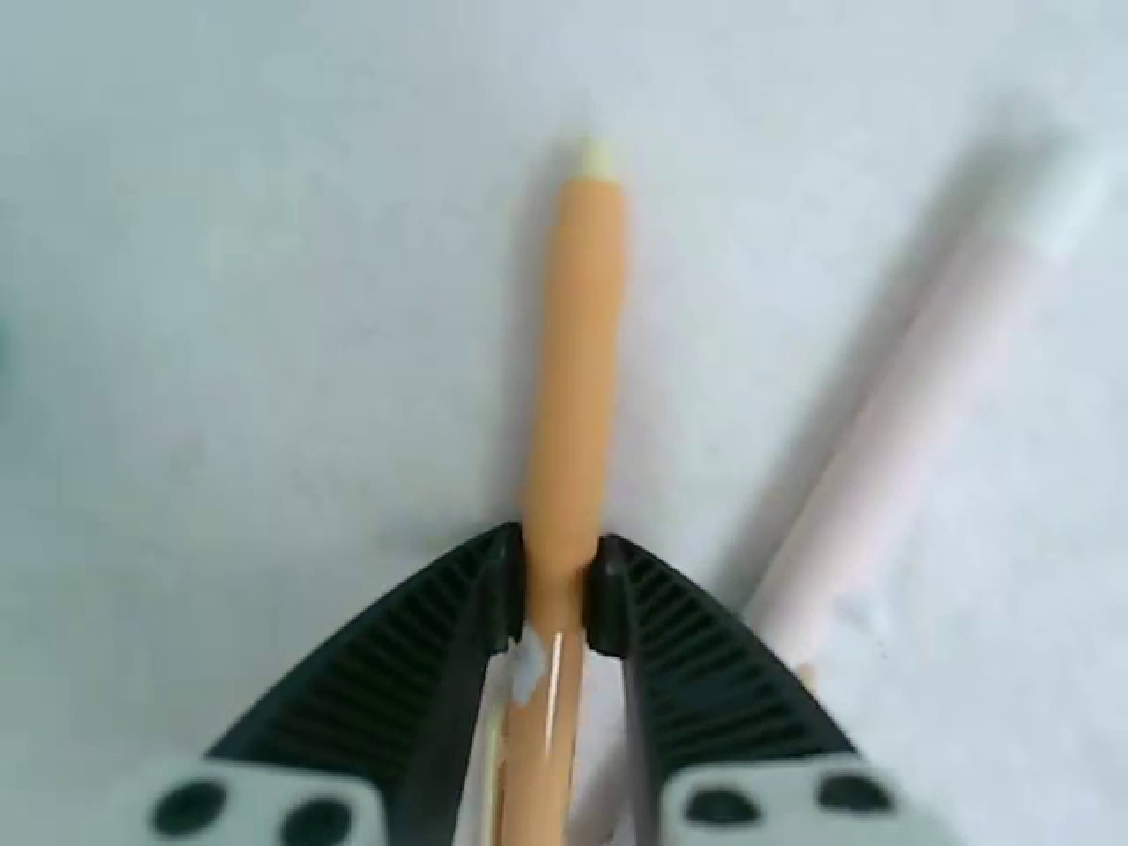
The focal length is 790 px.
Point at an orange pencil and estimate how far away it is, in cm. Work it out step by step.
Position in the image: (589, 237)
Edge pixels: (526, 492), (602, 499)
Apparent size = sqrt((602 - 526)^2 + (499 - 492)^2) = 76 px
Physical size ≈ 1.1 cm
Depth = focal length * physical size / apparent size = 790 * 1.1 / 76 = 11.4 cm
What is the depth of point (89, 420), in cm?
11.5
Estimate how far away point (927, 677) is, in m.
0.125
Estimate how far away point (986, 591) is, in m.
0.121
